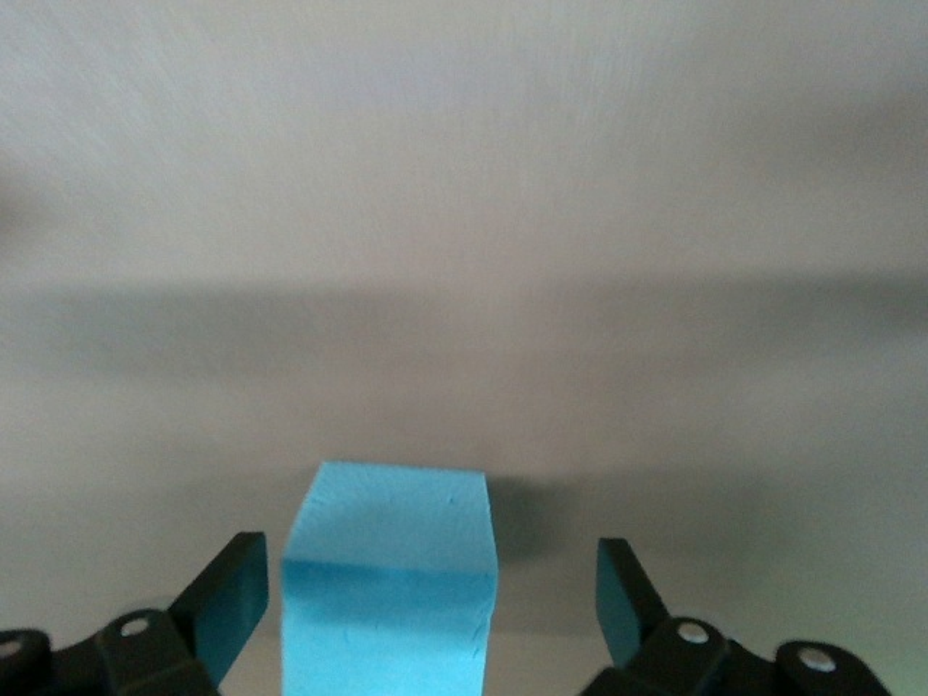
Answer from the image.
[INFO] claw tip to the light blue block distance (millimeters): 22
